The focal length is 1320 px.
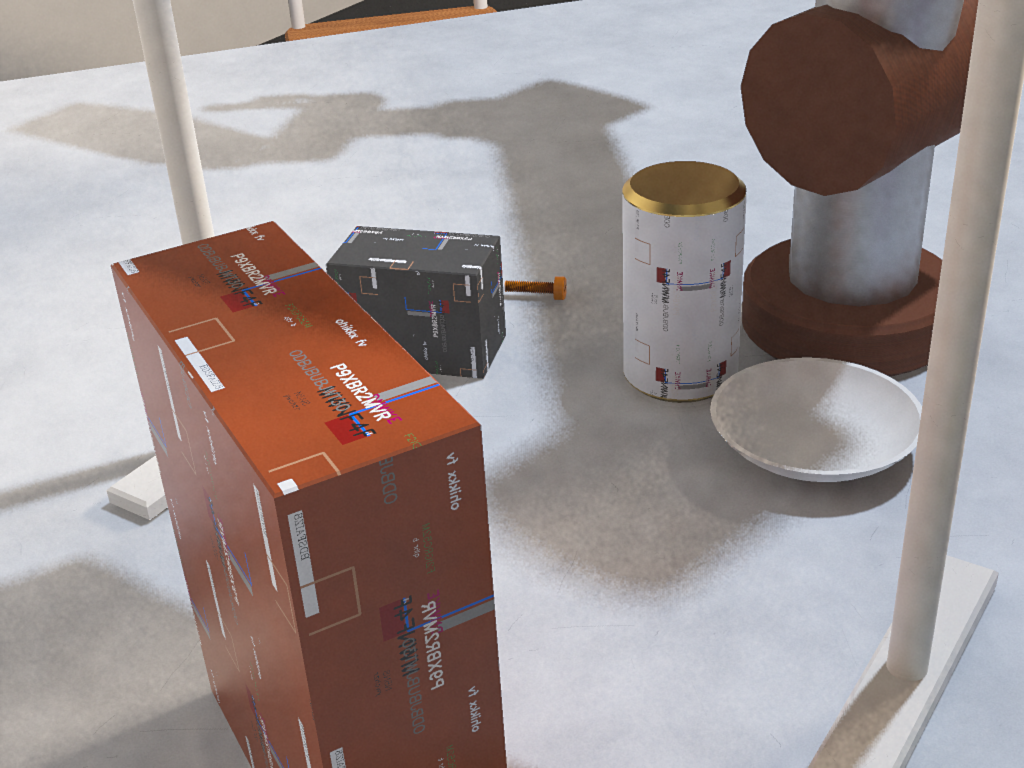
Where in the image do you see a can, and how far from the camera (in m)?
(682,278), 0.698 m

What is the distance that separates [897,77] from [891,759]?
1.109ft

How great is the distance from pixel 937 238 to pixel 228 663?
60.1 centimetres

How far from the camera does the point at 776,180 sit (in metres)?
0.996

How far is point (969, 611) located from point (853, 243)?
0.796 feet

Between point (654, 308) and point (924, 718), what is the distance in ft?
0.890

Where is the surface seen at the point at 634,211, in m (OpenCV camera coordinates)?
(0.065, -0.091, 0.694)

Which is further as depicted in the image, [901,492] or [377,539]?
[901,492]

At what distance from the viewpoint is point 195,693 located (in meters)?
0.571

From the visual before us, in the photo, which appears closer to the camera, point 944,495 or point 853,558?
point 944,495

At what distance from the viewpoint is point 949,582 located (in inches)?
23.19

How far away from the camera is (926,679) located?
540mm

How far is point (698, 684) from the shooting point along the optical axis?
56.1 centimetres

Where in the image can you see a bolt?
[539,287]

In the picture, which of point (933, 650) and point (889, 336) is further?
point (889, 336)

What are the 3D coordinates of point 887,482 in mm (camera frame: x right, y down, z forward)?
(192, 50, 673)

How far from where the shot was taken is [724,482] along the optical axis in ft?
2.230

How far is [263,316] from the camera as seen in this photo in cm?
42.2

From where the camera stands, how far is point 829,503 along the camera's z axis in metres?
0.661
